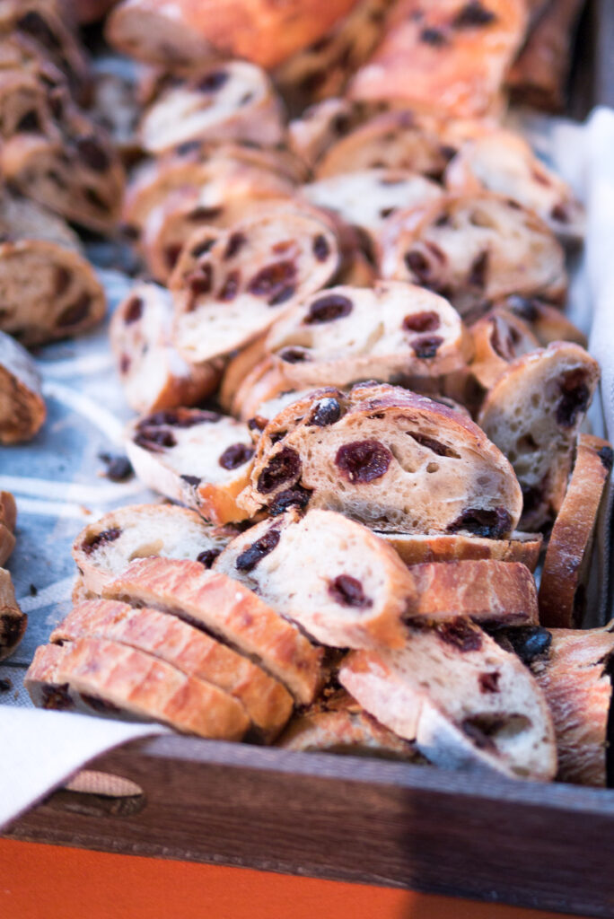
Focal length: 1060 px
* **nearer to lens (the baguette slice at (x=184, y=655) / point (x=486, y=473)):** The baguette slice at (x=184, y=655).
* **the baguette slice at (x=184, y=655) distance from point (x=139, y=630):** 16 millimeters.
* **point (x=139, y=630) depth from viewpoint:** 293 millimeters.
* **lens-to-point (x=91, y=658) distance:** 289 millimeters.
